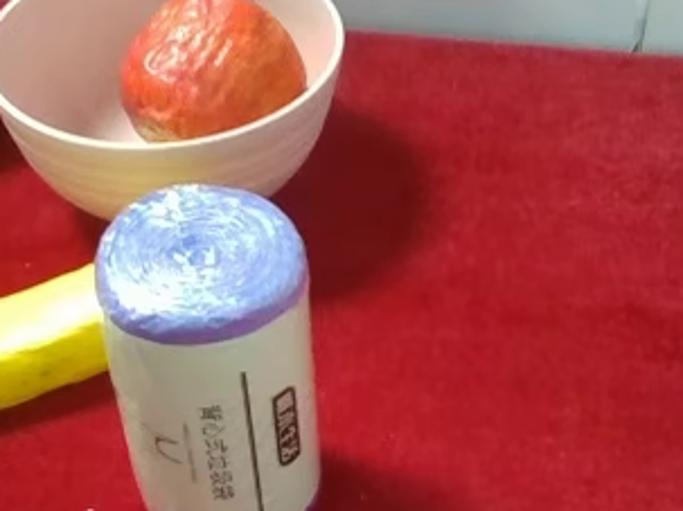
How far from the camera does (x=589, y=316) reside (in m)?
0.525

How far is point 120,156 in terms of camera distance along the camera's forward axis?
0.497 meters

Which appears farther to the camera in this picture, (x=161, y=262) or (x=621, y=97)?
(x=621, y=97)

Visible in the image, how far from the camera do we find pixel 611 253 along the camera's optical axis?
0.551 meters

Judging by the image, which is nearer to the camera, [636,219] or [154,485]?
[154,485]

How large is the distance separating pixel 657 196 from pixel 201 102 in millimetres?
192

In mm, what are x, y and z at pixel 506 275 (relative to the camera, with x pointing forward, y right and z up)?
(542, 64, -8)

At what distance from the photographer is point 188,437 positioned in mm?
395

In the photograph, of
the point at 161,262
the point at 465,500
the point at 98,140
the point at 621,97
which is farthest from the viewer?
the point at 621,97

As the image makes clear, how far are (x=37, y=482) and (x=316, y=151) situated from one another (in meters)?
0.209

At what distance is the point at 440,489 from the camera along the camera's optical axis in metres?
0.460

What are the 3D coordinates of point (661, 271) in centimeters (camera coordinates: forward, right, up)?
(54.4, 12.4, -0.7)

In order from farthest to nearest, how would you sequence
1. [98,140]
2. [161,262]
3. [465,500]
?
1. [98,140]
2. [465,500]
3. [161,262]

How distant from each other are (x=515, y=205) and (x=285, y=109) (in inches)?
4.14

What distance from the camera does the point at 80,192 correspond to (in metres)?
0.525

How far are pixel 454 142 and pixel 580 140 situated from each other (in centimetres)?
5.5

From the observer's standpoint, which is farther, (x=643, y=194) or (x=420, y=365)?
(x=643, y=194)

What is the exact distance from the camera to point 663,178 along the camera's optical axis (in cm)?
58.9

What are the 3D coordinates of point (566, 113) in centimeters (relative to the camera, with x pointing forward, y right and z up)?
(62.4, 10.0, 6.3)

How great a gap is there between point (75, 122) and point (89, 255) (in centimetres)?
6.7

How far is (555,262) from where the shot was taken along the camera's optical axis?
54.8 cm

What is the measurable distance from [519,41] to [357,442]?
10.90 inches

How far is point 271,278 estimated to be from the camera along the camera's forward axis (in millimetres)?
380
